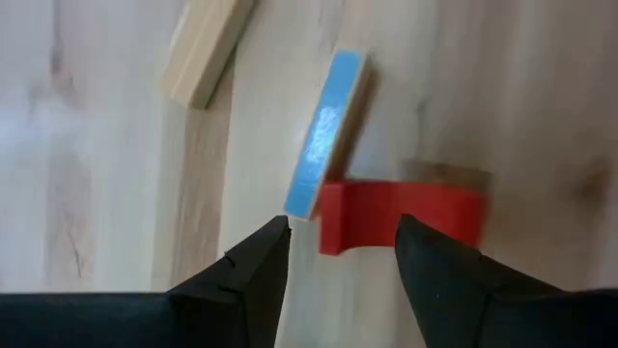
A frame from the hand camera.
1. Working left-to-right across the frame, which of the tan bar and the thin blue block at (323, 135) gets handled last, the tan bar or the thin blue block at (323, 135)?
the thin blue block
2. Is a leftward sweep from the image centre the one that risks meeting the tan bar?
yes
